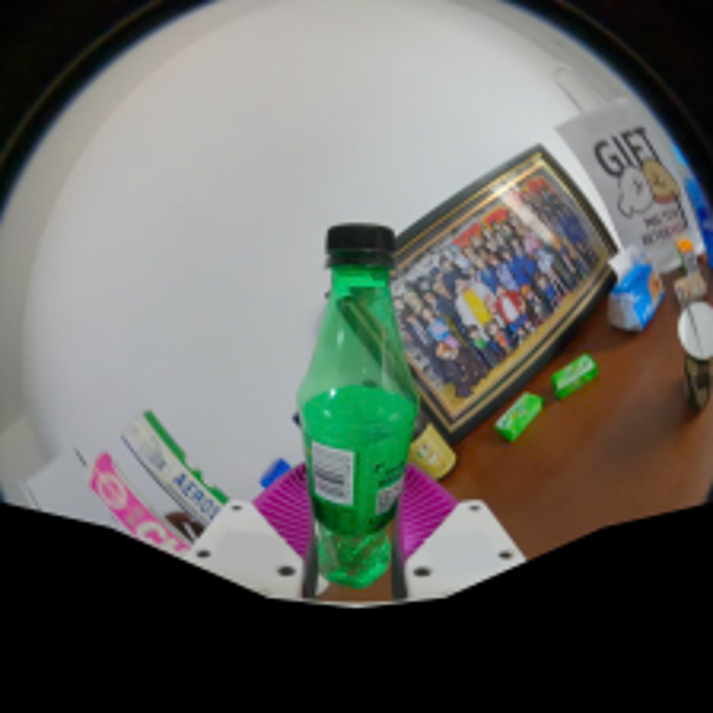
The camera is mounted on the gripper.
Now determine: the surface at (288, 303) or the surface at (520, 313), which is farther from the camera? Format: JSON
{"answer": "surface at (288, 303)"}
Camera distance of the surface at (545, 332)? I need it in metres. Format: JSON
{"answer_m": 0.437}
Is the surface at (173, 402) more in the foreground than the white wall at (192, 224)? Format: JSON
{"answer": false}
